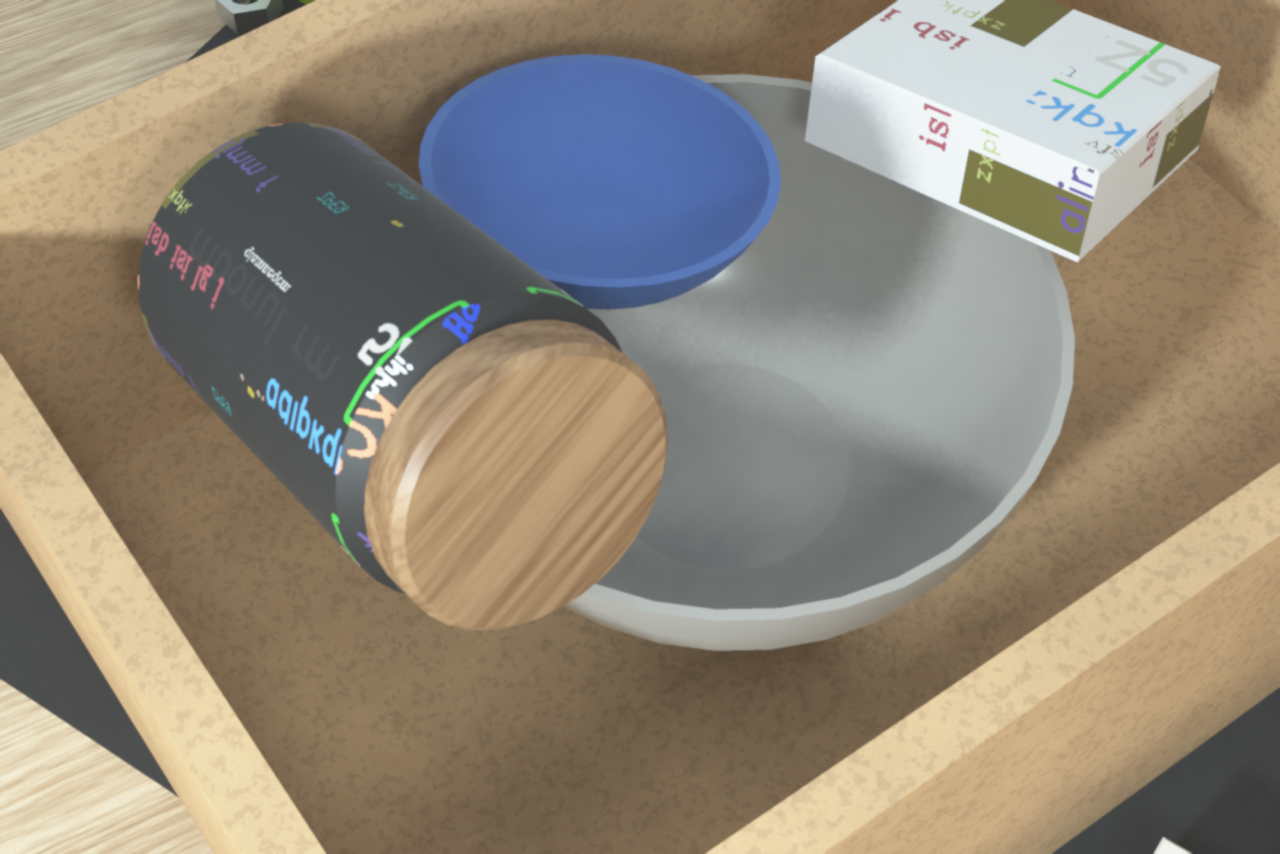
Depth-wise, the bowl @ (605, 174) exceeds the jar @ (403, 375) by 6 in.
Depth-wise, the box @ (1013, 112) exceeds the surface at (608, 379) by 4 in.
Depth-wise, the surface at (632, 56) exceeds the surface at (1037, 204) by 4 in.
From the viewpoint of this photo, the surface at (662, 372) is 23 in away.
